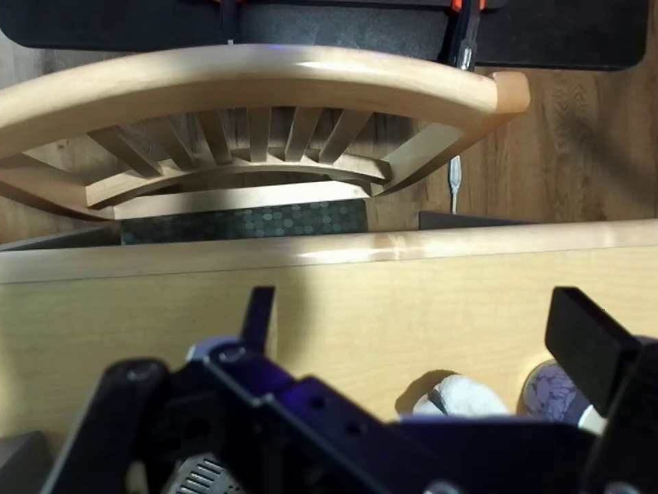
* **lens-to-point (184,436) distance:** 4.4 inches
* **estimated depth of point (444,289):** 19.9 inches
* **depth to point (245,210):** 27.6 inches
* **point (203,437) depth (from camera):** 4.5 inches
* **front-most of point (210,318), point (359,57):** Point (359,57)
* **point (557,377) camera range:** 19.2 inches
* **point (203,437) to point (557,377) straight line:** 17.9 inches
